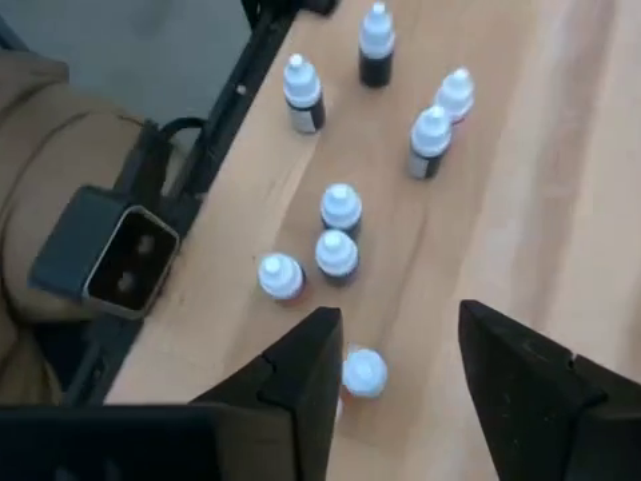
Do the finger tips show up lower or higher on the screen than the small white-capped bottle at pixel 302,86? lower
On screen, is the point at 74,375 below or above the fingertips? below
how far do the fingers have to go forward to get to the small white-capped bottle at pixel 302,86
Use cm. 12
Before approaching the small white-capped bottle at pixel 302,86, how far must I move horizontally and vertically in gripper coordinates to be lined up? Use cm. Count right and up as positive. [-4, 5]
